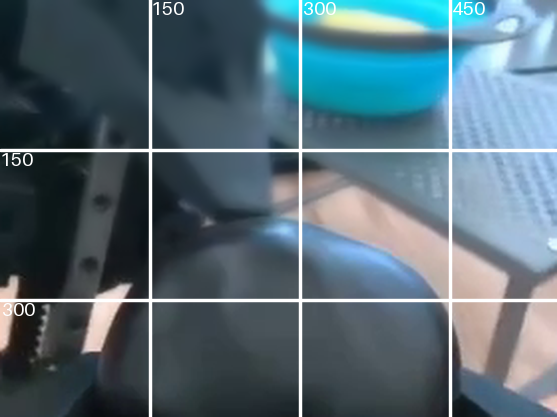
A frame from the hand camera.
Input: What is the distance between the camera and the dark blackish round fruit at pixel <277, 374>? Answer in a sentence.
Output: The estimated depth of the dark blackish round fruit at pixel <277, 374> from the camera is 76 millimetres.
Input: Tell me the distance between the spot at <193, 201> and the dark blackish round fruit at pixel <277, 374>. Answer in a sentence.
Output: Measured point to point, the spot at <193, 201> and the dark blackish round fruit at pixel <277, 374> are 47 millimetres apart.
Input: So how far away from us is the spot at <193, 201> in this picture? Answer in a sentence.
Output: The distance from the camera to the spot at <193, 201> comes out to 115 millimetres.
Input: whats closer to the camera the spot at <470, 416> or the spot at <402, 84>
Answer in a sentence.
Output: Out of the spot at <470, 416> and the spot at <402, 84>, closest to the camera is the spot at <470, 416>.
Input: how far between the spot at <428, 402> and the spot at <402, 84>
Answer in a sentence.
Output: The actual distance between the spot at <428, 402> and the spot at <402, 84> is close to 426 millimetres.
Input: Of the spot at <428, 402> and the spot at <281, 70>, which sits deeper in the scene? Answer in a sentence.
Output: Of the spot at <428, 402> and the spot at <281, 70>, the one with the larger depth is the spot at <281, 70>.
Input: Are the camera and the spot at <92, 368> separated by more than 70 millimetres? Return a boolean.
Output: True
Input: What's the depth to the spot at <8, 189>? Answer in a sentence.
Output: The distance between the lens and the spot at <8, 189> is 174 millimetres.
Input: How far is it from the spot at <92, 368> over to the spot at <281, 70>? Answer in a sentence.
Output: distance from the spot at <92, 368> to the spot at <281, 70> is roughly 455 millimetres
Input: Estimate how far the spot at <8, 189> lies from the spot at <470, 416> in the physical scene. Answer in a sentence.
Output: Measured in 3D, the distance from the spot at <470, 416> to the spot at <8, 189> is 138 millimetres.
